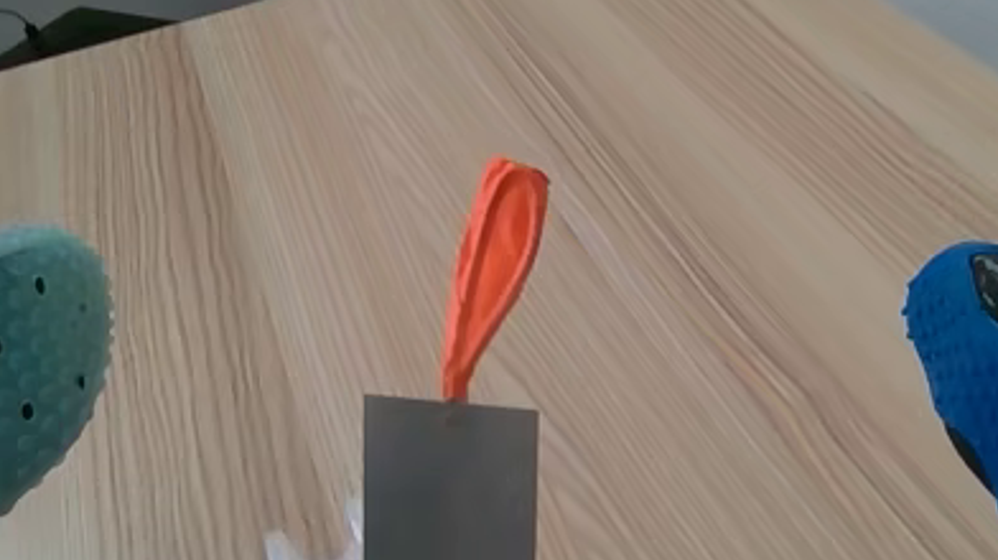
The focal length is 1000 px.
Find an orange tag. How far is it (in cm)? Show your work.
Pixel: (513, 202)
Opposite edges: (448, 398), (525, 167)
Apparent size = √((525 - 448)² + (398 - 167)²) = 243 px
True size ≈ 5.7 cm
Depth = focal length · true size / apparent size = 1000 · 5.7 / 243 = 23.5 cm
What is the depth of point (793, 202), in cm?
47.3
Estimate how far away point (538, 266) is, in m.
0.453
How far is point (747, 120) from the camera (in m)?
0.526
